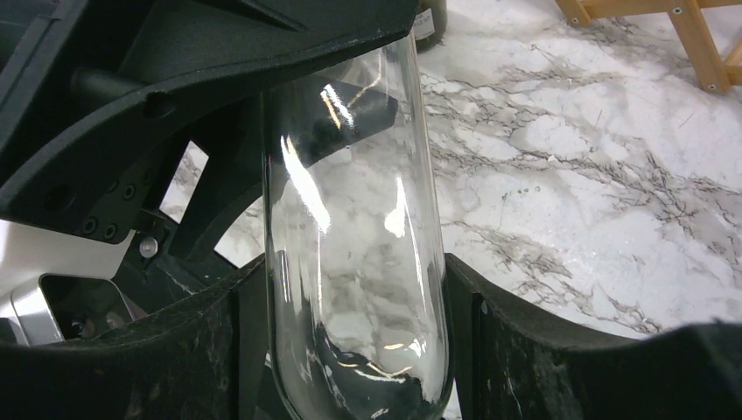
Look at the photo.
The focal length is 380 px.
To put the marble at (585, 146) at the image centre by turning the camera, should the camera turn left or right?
right

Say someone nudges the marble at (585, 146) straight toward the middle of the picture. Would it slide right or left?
left

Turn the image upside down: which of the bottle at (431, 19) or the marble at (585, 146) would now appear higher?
the marble

